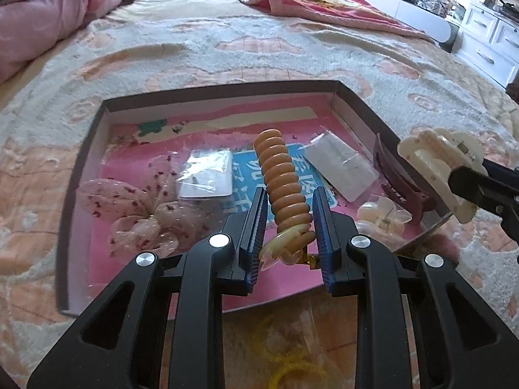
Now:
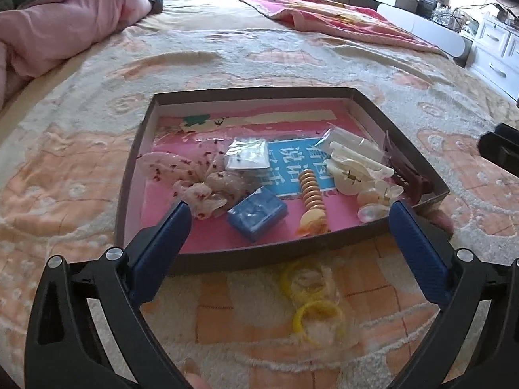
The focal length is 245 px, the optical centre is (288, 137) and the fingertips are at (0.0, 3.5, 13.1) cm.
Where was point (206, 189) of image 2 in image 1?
[152, 229]
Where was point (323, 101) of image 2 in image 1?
[301, 97]
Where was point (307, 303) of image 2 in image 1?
[284, 368]
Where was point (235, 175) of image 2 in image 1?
[189, 206]
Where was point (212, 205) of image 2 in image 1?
[160, 252]
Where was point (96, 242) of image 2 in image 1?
[49, 285]
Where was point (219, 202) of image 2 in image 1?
[168, 245]
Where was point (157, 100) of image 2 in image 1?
[107, 107]
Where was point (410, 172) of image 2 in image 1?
[408, 187]
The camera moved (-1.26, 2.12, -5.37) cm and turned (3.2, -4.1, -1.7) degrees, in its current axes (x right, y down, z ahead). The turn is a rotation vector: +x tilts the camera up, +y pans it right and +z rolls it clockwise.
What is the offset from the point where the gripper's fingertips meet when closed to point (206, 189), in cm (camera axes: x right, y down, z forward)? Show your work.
In image 1: (152, 229)
Lens distortion: too large to triangulate
Depth by eye ≈ 18.5 cm
Right of the camera ≈ -6.5 cm
Down from the camera ≈ 4.2 cm
Offset = (right, down, depth) − fingertips = (-6.5, 4.2, 18.5) − (0.0, 3.5, 13.1) = (-6.5, 0.7, 5.4) cm
Between the fingers? no
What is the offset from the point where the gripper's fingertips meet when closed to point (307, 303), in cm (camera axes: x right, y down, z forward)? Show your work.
In image 1: (284, 368)
Lens distortion: too large to triangulate
Depth by eye ≈ 13.5 cm
Right of the camera ≈ 1.3 cm
Down from the camera ≈ 11.1 cm
Offset = (right, down, depth) − fingertips = (1.3, 11.1, 13.5) − (0.0, 3.5, 13.1) = (1.3, 7.6, 0.4) cm
Between the fingers? no
